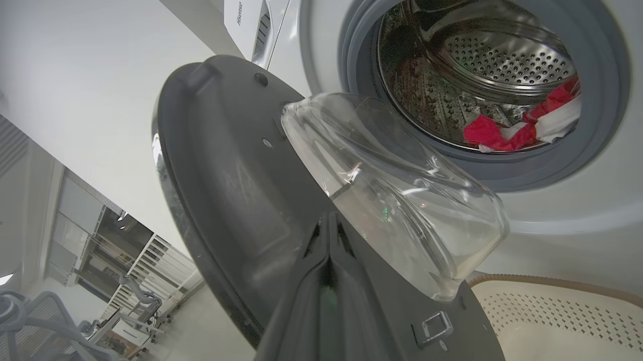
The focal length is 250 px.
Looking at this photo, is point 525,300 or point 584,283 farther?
point 525,300

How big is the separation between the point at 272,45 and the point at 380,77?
0.18 metres

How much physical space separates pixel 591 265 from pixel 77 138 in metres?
1.72

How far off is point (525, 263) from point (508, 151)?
0.19 metres

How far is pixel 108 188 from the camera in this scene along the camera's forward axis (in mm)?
1218

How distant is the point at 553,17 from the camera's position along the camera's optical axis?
0.560ft

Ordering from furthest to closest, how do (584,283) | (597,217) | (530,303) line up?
(530,303) → (584,283) → (597,217)

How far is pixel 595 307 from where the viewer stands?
12.76 inches

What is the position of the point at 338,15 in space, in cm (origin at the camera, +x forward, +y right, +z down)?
(29.2, 2.2, -19.6)

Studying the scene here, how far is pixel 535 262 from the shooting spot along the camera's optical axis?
1.265 feet

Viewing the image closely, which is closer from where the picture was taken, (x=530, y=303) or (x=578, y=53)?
(x=578, y=53)

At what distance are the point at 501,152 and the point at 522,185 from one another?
7.5 centimetres

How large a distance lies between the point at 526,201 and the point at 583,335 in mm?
245

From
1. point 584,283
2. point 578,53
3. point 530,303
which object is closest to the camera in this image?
point 578,53

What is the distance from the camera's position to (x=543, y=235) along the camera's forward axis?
0.34 meters

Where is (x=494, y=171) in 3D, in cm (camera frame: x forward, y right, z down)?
(38.0, 26.8, -1.3)

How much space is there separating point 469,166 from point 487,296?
247mm

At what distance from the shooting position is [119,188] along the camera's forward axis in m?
1.22

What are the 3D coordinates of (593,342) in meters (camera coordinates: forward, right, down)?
(0.349, 0.414, 0.245)

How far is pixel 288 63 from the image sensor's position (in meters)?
0.40

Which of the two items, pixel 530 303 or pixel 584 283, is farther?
pixel 530 303

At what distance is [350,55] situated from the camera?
333mm

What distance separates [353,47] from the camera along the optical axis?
32.0 centimetres
